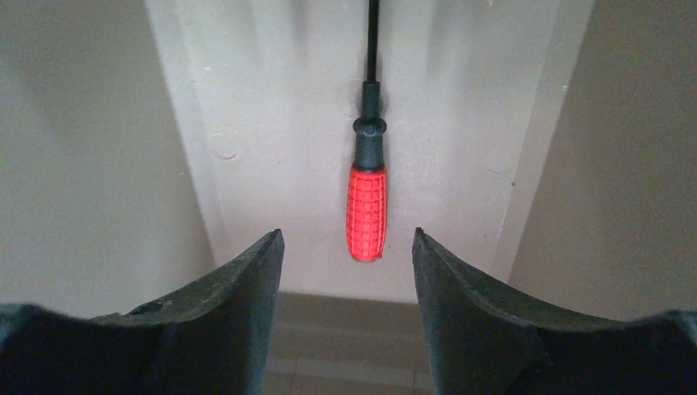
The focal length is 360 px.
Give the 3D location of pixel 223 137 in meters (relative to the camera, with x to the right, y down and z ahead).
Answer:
(-0.070, -0.033, 0.193)

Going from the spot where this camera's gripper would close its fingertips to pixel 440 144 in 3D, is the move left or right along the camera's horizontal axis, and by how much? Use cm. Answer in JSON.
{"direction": "right", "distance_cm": 4.7}

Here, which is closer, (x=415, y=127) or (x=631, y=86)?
(x=631, y=86)

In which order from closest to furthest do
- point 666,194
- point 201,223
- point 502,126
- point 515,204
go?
1. point 666,194
2. point 502,126
3. point 515,204
4. point 201,223

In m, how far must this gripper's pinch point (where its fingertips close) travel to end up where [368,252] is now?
0.051

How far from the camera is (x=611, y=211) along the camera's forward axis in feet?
0.416

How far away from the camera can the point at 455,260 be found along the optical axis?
4.28 inches

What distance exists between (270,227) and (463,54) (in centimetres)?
14.7

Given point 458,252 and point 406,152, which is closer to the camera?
point 406,152

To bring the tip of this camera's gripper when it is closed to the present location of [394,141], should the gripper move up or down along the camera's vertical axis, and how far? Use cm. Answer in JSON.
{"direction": "up", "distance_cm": 4.6}

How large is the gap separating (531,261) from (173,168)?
0.195 m

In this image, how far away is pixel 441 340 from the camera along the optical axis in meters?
0.100

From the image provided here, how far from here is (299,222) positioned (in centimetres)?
21.9

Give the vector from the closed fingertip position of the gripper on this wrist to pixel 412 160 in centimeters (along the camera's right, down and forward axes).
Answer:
(3.4, -3.7, 4.0)

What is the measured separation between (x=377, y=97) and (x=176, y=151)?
10.7 centimetres

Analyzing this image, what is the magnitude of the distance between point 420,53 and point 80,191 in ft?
0.487

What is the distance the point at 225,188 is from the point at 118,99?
0.260 ft

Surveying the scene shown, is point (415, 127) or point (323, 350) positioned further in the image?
point (323, 350)

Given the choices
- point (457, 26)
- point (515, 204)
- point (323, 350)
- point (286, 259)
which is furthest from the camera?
point (323, 350)

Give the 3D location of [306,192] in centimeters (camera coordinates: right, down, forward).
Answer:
(-2.6, -0.3, 20.7)

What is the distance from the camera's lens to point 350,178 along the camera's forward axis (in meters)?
0.185

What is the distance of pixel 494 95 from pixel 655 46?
2.50 inches

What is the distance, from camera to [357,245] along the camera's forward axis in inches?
7.77

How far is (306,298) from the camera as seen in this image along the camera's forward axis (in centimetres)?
25.6

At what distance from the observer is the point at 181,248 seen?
0.194 meters

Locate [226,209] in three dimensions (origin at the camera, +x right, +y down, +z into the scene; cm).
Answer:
(-7.8, 0.7, 21.9)

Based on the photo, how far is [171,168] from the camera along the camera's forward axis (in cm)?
18.0
